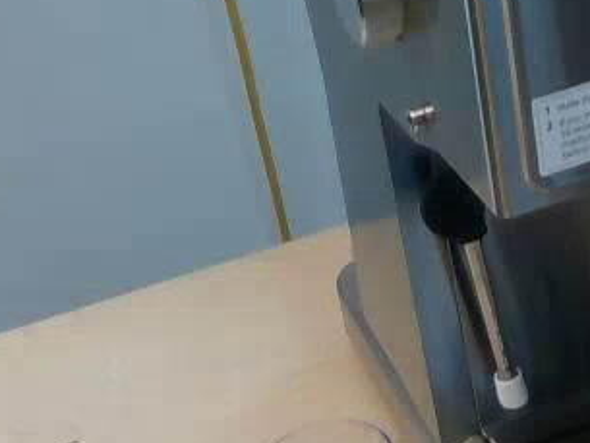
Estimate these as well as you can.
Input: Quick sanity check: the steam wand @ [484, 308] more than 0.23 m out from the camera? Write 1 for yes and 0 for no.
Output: 1
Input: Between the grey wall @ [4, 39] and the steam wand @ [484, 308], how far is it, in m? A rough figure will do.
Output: Somewhere around 0.68 m.
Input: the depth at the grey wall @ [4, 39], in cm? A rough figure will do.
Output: The camera is 104 cm from the grey wall @ [4, 39].
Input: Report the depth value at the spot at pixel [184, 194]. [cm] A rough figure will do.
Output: 116 cm or so.
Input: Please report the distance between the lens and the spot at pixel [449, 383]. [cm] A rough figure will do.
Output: 50 cm.
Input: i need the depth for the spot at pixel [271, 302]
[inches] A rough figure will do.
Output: Looks like 30 in.
